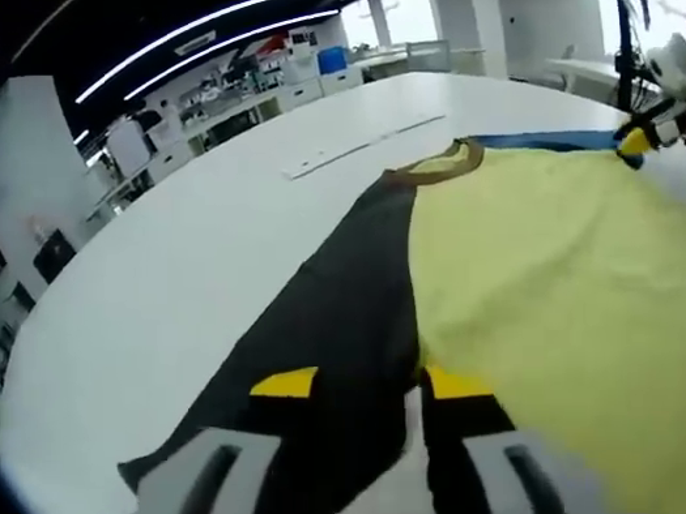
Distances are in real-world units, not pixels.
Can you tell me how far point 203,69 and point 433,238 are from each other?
6.630 metres

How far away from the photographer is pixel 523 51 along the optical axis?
2.947 metres

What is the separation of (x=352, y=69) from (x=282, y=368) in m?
2.562

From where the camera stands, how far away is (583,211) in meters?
0.171

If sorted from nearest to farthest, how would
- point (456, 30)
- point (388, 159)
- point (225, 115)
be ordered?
point (388, 159)
point (225, 115)
point (456, 30)

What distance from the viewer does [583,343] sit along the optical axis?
0.350 feet

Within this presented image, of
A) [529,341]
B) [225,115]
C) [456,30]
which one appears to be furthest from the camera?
[456,30]

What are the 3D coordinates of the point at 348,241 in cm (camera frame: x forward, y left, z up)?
(23.1, -0.4, 1.3)

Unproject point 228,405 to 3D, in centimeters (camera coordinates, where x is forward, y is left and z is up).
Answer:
(15.1, 7.7, -9.6)

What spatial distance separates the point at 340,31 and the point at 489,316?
7262mm

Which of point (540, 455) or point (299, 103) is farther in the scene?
point (299, 103)

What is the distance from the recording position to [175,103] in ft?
14.653

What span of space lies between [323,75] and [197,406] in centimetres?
255.0

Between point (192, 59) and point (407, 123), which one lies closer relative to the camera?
point (407, 123)

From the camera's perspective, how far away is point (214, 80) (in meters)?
4.529

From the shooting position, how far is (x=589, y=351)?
3.99 inches

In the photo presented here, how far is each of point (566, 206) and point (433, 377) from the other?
202 millimetres

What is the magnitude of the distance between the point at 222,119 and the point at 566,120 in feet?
7.776

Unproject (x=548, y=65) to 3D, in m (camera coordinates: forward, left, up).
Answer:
(1.334, -1.590, 1.555)

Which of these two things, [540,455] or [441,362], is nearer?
[540,455]

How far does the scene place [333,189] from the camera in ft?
1.028

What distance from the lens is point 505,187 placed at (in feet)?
0.732

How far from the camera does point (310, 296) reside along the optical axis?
199mm
